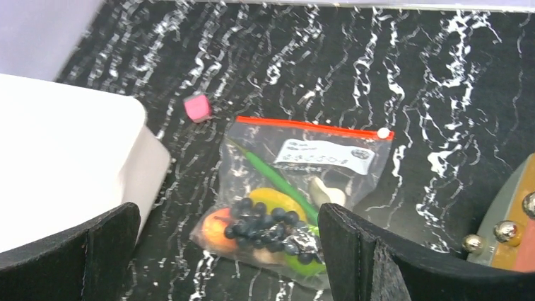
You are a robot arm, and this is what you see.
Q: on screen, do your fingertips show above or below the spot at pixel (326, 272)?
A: above
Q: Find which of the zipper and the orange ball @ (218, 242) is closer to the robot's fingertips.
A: the orange ball
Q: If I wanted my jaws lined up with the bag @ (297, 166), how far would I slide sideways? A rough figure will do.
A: 4 inches to the right
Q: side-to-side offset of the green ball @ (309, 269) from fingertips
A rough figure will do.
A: 4 inches to the right
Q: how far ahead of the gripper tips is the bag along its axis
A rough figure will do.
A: 10 inches
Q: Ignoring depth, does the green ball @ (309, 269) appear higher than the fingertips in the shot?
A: no
